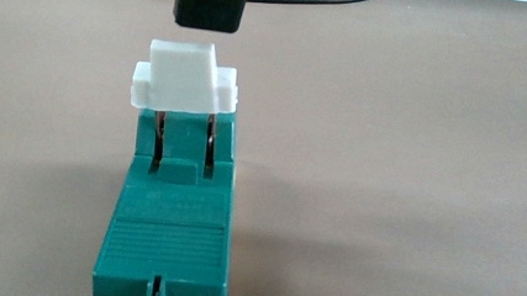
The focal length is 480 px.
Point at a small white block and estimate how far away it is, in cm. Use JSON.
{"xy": [183, 79], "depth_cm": 18.4}
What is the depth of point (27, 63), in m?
0.367
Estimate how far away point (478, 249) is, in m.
0.206
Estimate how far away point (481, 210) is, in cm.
22.8
